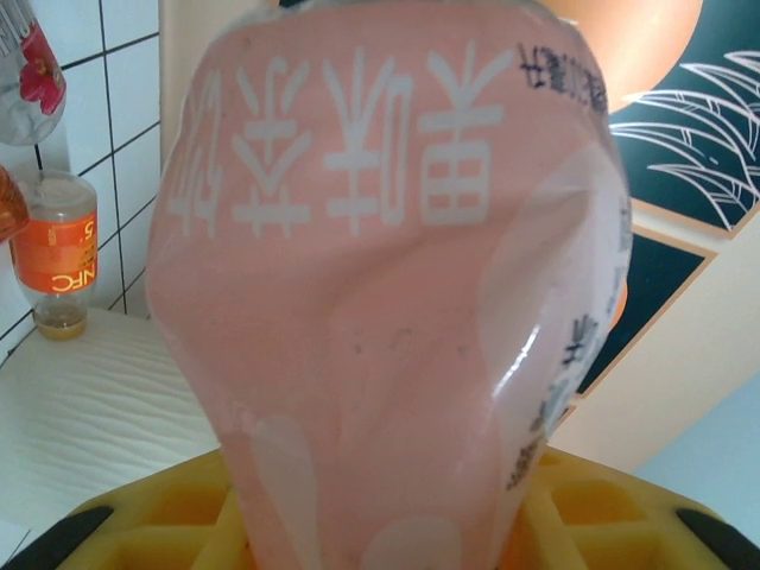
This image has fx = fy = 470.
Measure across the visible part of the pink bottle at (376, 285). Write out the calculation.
Real size ≈ 7.0 cm
Edges: (147, 285), (622, 285)
Size in the image = 622 - 147 = 475 px
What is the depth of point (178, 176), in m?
0.071
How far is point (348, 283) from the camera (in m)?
0.061
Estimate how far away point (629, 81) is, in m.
0.506
